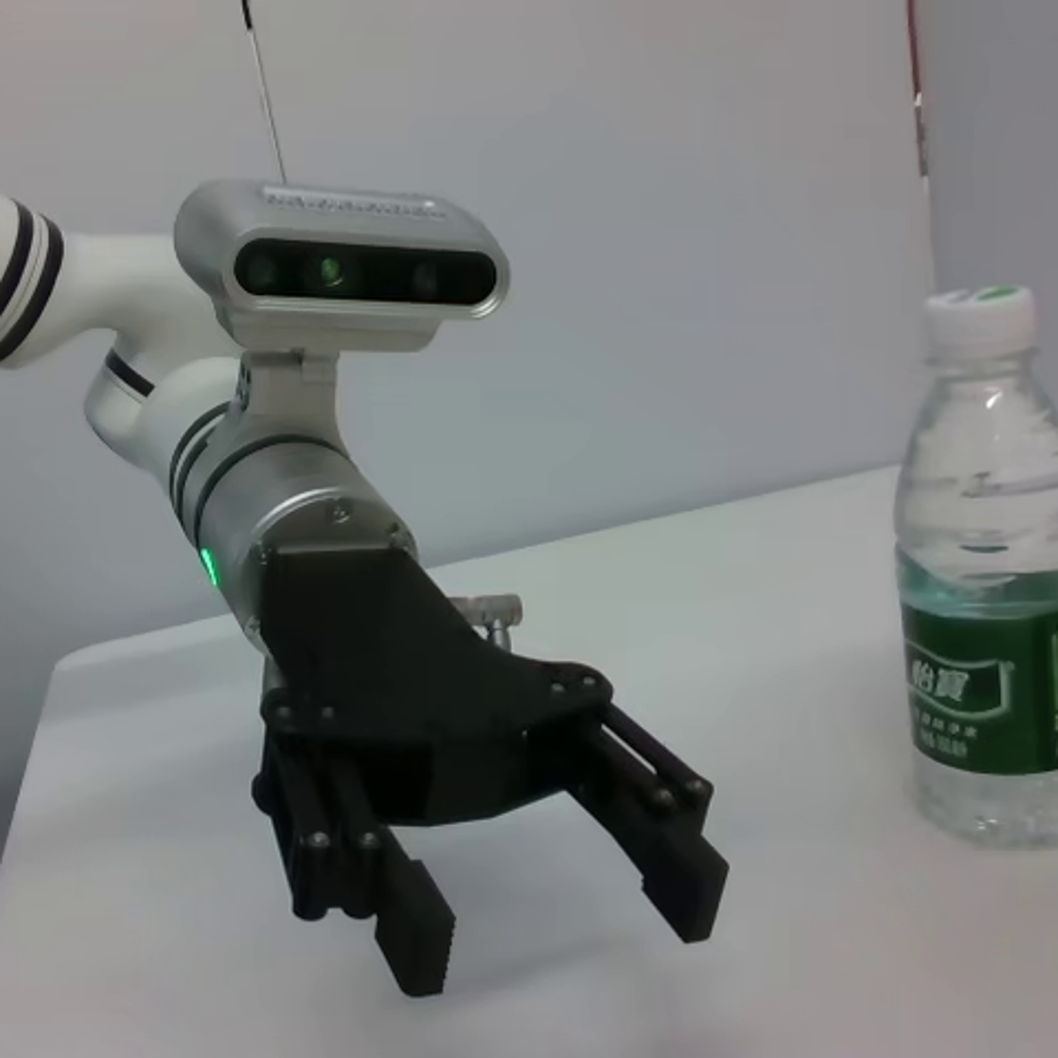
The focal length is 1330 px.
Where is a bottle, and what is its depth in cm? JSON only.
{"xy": [995, 530], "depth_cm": 40.9}
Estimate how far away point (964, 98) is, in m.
0.79
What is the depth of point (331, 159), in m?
0.79
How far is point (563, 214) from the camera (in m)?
0.82
